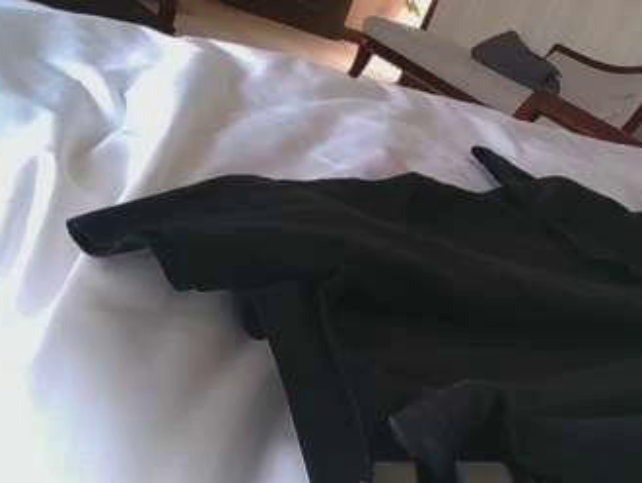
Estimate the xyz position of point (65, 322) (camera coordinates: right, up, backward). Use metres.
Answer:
(-0.098, -0.032, -0.302)

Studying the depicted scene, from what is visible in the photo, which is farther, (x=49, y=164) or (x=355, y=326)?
(x=49, y=164)

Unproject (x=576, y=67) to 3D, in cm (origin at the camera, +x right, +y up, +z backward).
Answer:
(135.6, 92.2, -399.6)

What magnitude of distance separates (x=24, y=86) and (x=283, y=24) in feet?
16.341

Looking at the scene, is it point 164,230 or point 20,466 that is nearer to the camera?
point 20,466

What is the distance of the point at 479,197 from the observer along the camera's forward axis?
54.1 centimetres

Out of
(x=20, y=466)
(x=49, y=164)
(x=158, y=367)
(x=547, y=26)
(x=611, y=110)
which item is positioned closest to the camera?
(x=20, y=466)

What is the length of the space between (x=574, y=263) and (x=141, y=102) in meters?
0.313

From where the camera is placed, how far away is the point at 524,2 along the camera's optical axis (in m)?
4.350

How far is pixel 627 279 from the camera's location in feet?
1.753

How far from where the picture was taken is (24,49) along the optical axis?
52.7 centimetres

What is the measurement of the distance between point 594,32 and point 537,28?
357 millimetres

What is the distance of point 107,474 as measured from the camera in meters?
0.248

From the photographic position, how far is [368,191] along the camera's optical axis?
1.533 ft

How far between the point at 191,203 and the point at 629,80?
385.9 centimetres

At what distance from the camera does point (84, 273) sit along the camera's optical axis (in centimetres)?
32.4

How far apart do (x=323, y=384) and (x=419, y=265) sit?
11.3 cm

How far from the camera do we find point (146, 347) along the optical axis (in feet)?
0.975

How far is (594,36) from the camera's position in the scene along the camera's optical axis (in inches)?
158.45

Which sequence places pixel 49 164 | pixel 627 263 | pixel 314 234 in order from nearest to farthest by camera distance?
pixel 314 234, pixel 49 164, pixel 627 263

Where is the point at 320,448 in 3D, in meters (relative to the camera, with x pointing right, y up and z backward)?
(0.000, -0.069, -0.251)

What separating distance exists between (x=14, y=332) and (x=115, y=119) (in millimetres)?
212

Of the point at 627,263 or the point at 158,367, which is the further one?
the point at 627,263
